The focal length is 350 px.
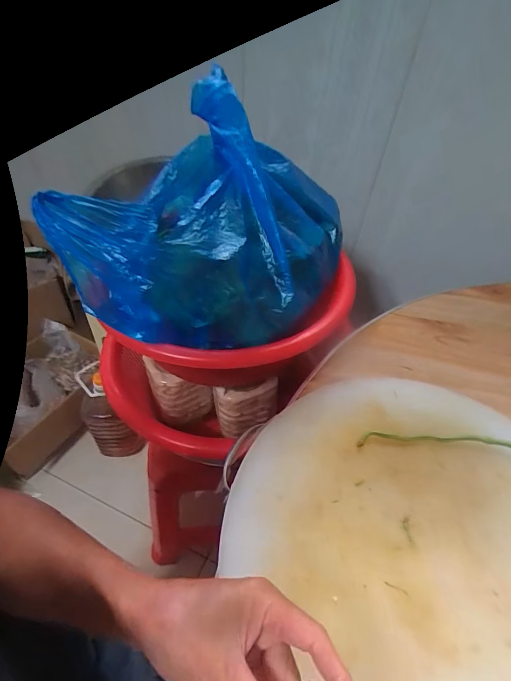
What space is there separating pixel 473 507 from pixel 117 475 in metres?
0.97

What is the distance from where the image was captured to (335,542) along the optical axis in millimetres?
342

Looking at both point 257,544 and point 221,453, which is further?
point 221,453

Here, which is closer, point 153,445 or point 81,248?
point 81,248

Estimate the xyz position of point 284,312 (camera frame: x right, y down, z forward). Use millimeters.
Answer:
(34, -32, 407)

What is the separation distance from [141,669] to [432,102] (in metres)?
0.92

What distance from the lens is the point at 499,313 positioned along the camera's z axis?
64.0 centimetres

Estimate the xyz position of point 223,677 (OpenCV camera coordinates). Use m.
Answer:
(-0.019, 0.204, 0.214)

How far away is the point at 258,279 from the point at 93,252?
0.553ft

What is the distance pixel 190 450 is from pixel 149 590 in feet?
0.75

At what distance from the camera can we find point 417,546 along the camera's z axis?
344 mm

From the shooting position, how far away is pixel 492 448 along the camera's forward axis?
0.42 meters

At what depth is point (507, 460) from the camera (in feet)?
1.34

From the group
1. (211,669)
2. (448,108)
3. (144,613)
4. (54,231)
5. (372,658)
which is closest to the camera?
(211,669)

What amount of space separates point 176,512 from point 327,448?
0.42 metres

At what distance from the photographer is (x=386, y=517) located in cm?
36.1

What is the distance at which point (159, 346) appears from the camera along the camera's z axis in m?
0.40

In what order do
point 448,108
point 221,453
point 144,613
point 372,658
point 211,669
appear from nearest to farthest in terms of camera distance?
point 211,669 → point 144,613 → point 372,658 → point 221,453 → point 448,108

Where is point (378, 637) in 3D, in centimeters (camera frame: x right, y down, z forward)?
(10.2, 24.6, 29.3)

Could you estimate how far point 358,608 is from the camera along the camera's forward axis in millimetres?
305

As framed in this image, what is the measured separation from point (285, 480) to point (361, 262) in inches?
32.05

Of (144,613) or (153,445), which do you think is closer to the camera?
(144,613)

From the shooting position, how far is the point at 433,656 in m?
0.29
